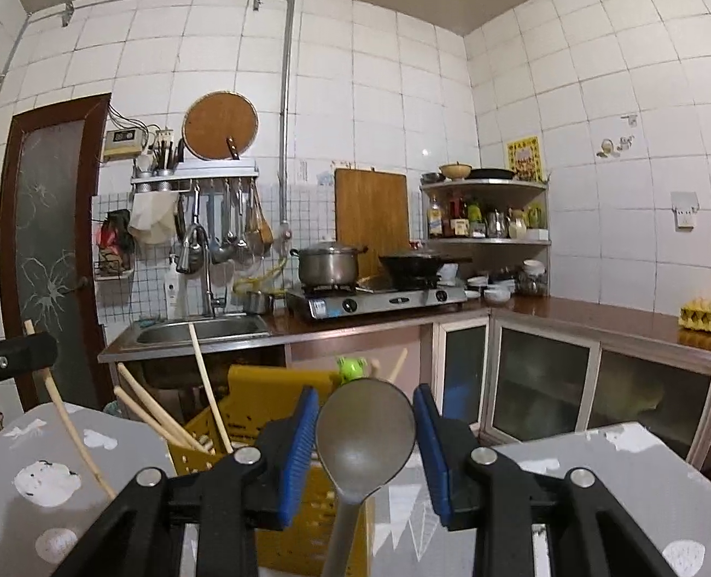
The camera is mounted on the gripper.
In the depth comparison of the spot at [191, 487] and the spot at [453, 389], the closer one is the spot at [191, 487].
The distance from the spot at [631, 304] to the spot at [191, 487] is 6 feet.
The image puts the spot at [253, 36] at a depth of 5 feet.
The distance between the lens and the spot at [197, 287] is 5 feet.
The spot at [402, 180] has a depth from the camera of 6 feet.
The range from the camera to the spot at [631, 304] is 4 feet.
The spot at [525, 60] lies at roughly 5 feet from the camera.
A string stretched from the spot at [525, 60] to the spot at [402, 180] would measure 4 feet.
